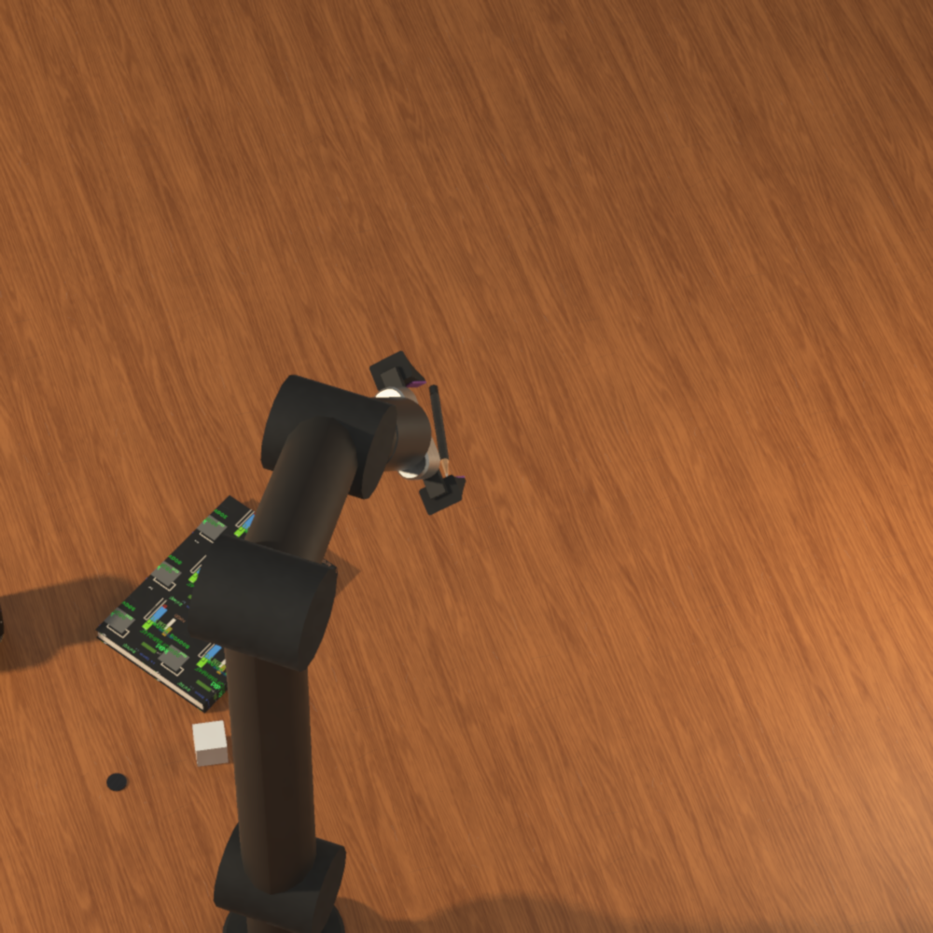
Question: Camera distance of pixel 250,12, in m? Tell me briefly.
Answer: Around 4.52 m.

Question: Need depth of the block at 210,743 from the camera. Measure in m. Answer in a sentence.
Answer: The block at 210,743 sits about 3.91 m away.

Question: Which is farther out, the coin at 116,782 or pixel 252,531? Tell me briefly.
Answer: The coin at 116,782, I'd say.

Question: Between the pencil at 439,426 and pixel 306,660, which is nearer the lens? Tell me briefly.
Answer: Pixel 306,660, it seems.

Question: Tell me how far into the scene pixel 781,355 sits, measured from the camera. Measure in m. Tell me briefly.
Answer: Approximately 4.24 m.

